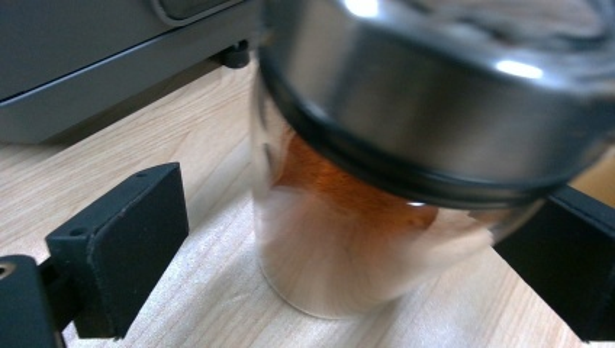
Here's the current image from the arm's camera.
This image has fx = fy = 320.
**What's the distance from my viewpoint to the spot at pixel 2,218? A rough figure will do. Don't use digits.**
six inches

